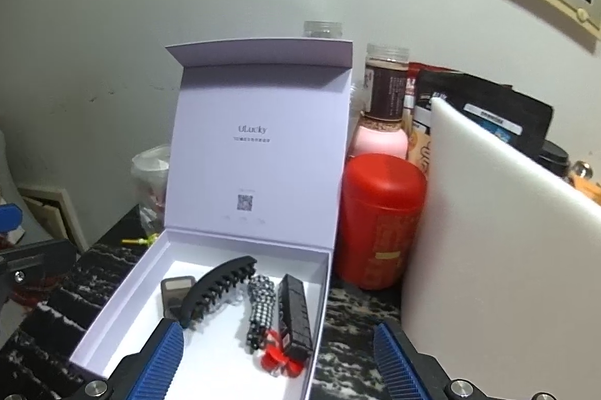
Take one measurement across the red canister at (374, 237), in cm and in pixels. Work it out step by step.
Physical size: about 16.8 cm
Edges: (366, 289), (389, 155)
Size in the image = sqrt((389 - 366)^2 + (289 - 155)^2) = 136 px
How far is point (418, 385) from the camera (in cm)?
7.6
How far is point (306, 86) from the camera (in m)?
0.351
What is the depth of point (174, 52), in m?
0.335
